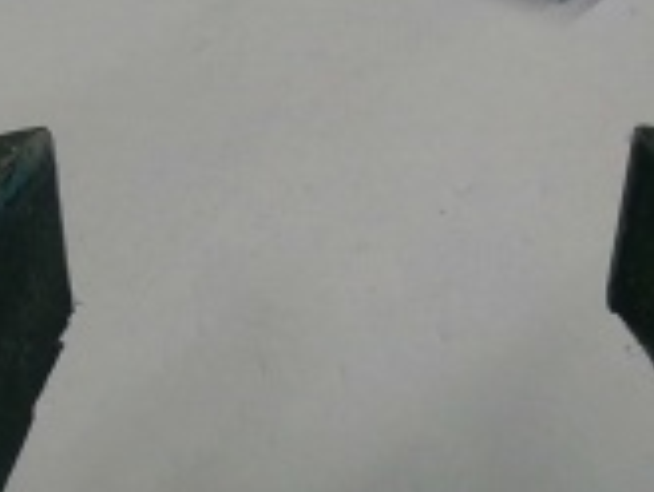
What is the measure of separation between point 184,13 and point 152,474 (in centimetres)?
15.2

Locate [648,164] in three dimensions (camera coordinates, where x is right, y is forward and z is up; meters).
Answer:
(0.039, 0.105, 0.010)

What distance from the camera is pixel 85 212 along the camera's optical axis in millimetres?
217

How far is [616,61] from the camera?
0.22 metres

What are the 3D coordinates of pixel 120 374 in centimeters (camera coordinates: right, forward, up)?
(-4.5, 18.4, -2.8)

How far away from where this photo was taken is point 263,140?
0.735 feet

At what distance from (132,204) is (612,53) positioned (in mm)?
130

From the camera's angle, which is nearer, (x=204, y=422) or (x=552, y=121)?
(x=204, y=422)

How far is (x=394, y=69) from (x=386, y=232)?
0.189 feet

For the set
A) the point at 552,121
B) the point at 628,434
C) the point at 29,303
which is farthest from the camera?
the point at 552,121

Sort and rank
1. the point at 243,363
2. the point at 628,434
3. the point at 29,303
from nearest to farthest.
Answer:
the point at 29,303 → the point at 628,434 → the point at 243,363

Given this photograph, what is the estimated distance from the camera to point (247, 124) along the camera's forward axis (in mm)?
229

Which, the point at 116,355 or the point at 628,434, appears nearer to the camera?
the point at 628,434

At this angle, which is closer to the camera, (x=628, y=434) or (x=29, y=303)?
(x=29, y=303)

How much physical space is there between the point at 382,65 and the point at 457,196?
0.173ft

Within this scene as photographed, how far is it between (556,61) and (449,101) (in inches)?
1.22

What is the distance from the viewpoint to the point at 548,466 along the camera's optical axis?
0.16 m

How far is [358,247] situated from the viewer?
19.7 cm

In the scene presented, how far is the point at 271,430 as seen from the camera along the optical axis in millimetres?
171

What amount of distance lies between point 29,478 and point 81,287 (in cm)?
4.8

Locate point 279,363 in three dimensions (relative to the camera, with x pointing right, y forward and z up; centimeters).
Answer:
(-1.0, 18.1, -2.4)

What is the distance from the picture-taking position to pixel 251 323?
0.19 metres

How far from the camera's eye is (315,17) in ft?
0.83
